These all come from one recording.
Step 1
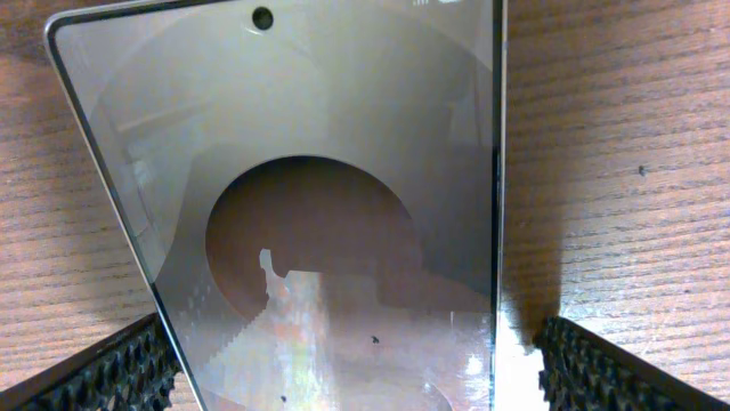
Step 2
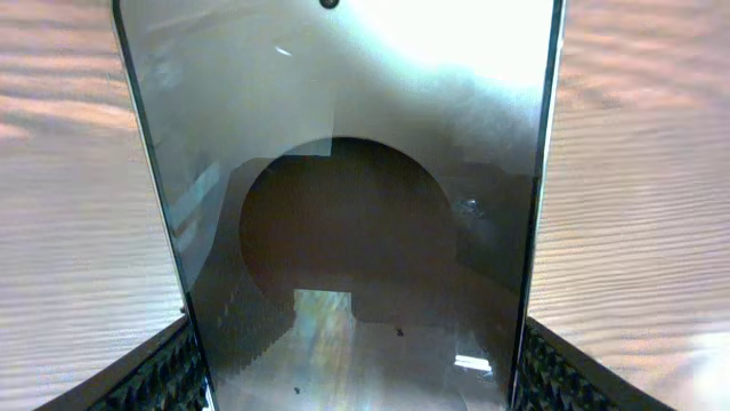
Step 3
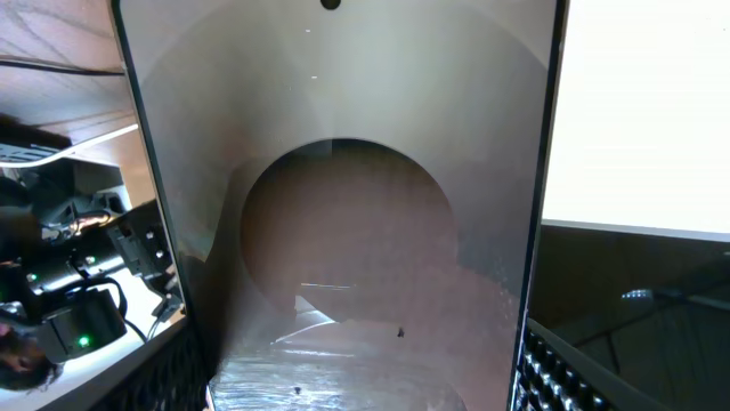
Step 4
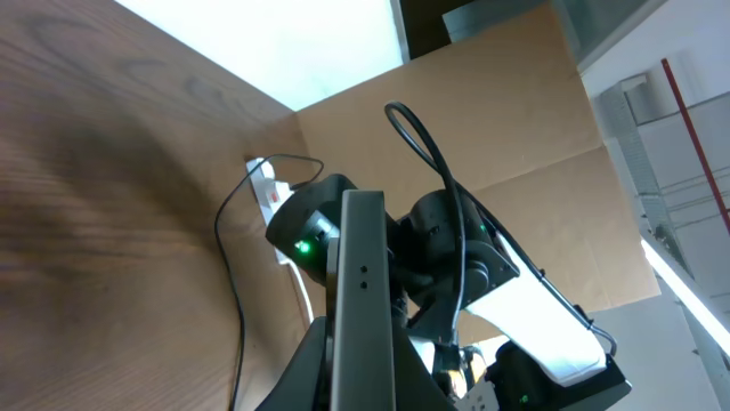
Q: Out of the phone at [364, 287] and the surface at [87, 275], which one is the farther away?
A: the surface at [87, 275]
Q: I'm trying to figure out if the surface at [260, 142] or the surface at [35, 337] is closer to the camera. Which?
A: the surface at [35, 337]
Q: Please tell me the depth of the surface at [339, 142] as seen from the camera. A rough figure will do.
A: 1.11 m
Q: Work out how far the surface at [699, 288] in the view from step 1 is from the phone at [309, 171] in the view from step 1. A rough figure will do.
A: 0.10 m
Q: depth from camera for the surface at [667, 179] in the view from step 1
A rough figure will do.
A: 0.08 m
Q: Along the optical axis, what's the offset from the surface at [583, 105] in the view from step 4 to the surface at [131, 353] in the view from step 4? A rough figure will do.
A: -0.61 m
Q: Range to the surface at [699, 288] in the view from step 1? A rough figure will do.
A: 0.09 m
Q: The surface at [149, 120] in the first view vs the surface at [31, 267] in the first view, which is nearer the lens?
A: the surface at [149, 120] in the first view
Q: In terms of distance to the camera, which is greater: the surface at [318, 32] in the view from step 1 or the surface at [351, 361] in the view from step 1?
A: the surface at [351, 361] in the view from step 1
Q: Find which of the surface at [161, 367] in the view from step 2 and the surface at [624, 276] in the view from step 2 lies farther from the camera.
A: the surface at [624, 276] in the view from step 2
